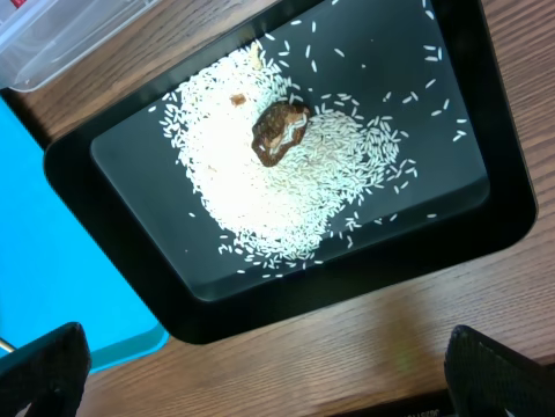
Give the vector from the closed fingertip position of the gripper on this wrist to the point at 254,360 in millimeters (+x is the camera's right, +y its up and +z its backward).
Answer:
(-18, -112, -266)

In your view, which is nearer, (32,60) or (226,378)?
(32,60)

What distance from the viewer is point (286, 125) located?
231 millimetres

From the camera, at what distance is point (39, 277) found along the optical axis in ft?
1.107

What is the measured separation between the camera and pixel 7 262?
33.4 centimetres

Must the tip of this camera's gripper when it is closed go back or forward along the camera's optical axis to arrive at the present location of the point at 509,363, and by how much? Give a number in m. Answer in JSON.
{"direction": "back", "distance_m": 0.021}

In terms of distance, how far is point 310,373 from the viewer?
361mm

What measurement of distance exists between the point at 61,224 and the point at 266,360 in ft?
0.728

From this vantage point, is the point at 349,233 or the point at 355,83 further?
the point at 349,233

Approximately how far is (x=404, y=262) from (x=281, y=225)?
91mm

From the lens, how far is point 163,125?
0.258 metres

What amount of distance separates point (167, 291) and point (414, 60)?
24.6 centimetres

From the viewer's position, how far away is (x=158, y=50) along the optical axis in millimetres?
240

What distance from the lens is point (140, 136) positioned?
264mm

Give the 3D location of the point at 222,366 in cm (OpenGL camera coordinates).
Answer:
(-5.5, -15.7, -37.0)

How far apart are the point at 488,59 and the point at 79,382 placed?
221mm

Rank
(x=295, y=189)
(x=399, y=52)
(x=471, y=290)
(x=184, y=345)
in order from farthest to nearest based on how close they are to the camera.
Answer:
1. (x=184, y=345)
2. (x=471, y=290)
3. (x=295, y=189)
4. (x=399, y=52)

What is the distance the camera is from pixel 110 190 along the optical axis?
0.284 m

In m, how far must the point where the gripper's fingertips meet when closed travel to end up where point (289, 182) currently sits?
0.181

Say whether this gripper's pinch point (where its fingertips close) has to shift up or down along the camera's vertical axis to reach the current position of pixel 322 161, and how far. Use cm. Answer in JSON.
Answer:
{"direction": "up", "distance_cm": 6.7}

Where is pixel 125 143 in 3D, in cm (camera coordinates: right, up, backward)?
(-11.0, 4.7, -26.8)

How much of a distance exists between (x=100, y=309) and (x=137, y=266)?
9.9 centimetres

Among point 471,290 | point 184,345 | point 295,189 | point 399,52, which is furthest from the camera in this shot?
point 184,345

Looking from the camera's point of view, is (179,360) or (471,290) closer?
(471,290)

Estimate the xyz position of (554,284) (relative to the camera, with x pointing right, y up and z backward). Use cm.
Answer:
(20.9, -5.7, -28.8)

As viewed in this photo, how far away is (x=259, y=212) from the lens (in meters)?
0.282

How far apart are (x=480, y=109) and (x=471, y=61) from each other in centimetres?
3.0
